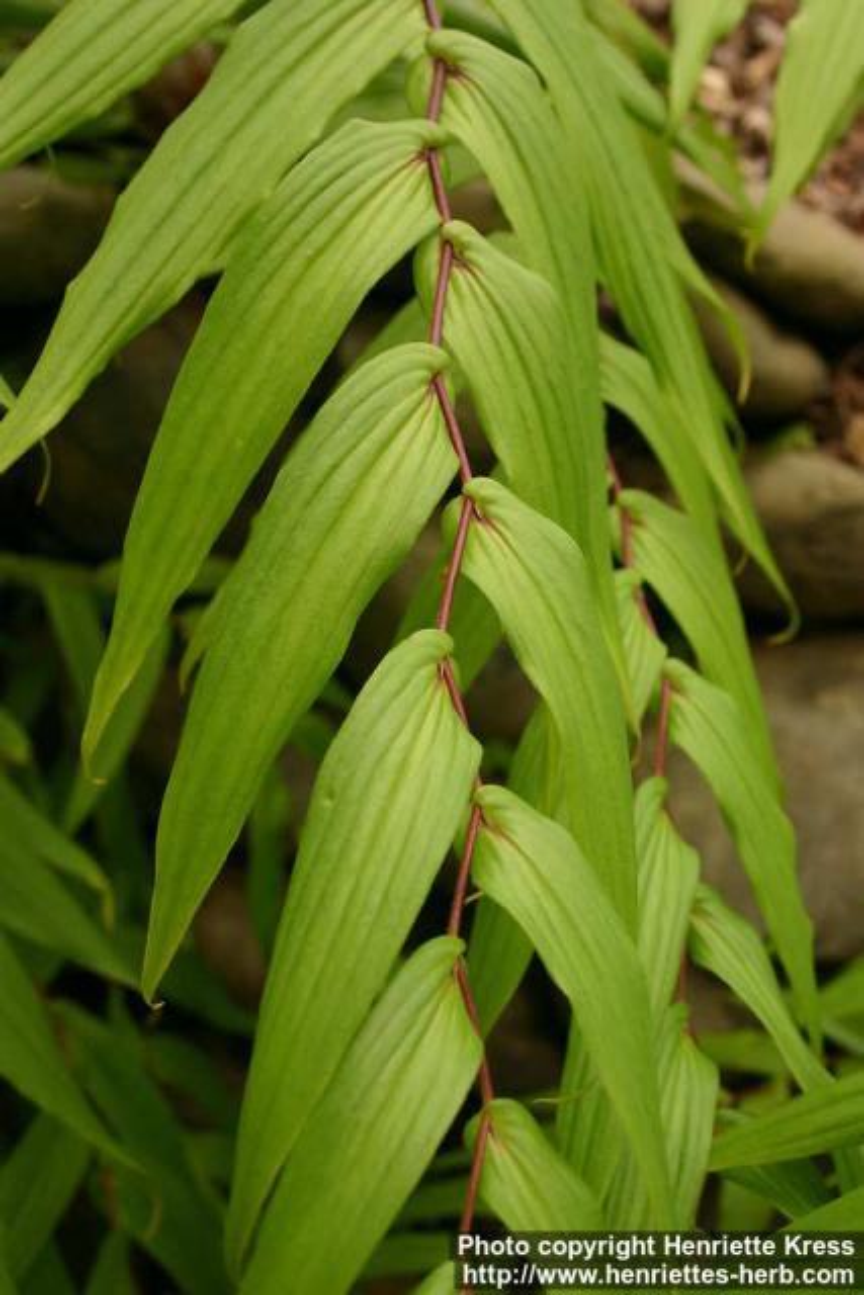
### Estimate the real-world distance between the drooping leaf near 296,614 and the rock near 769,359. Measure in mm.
443 millimetres or so.

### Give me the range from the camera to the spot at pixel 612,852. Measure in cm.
43.5 centimetres, roughly.

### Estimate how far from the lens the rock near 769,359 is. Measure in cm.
About 82.7 centimetres.

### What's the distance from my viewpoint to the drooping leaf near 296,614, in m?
Its depth is about 0.421 metres.

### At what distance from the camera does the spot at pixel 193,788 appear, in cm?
Depth: 42.2 centimetres.

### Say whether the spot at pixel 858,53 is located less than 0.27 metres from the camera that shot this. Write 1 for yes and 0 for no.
0

